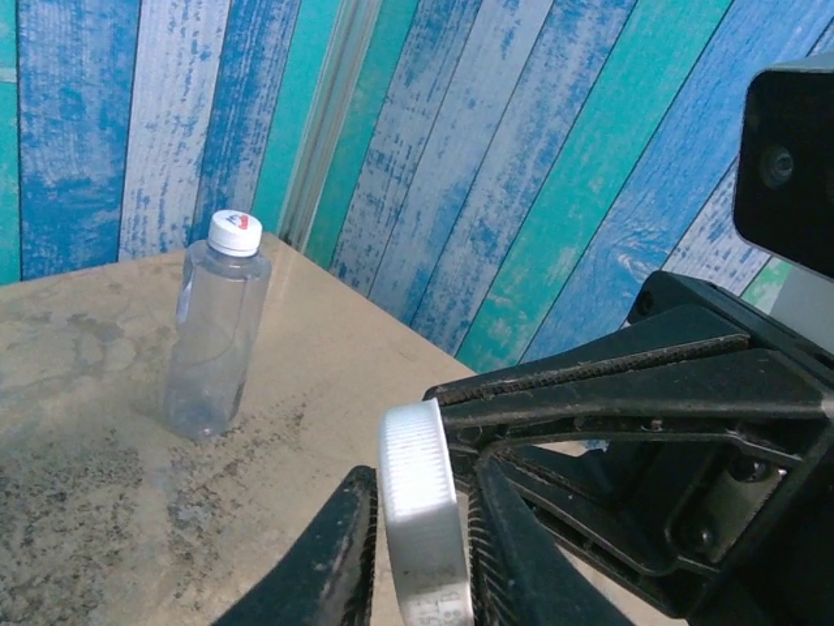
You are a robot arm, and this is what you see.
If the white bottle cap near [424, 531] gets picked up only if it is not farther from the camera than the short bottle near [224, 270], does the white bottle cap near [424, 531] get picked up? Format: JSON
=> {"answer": "yes"}
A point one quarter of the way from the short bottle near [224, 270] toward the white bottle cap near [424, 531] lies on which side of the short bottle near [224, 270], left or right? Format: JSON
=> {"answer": "right"}
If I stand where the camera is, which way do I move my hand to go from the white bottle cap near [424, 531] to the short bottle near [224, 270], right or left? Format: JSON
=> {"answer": "left"}
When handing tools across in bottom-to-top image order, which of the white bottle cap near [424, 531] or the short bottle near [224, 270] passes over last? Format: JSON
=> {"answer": "the short bottle"}
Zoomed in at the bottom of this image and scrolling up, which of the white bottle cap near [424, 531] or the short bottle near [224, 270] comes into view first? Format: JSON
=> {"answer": "the white bottle cap"}
